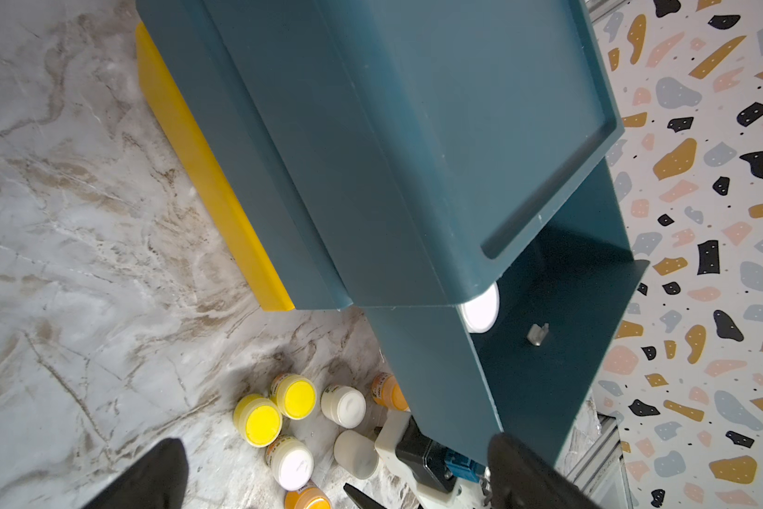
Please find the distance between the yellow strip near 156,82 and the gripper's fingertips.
around 244 mm
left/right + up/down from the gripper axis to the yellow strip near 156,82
123 mm to the left and 102 mm up
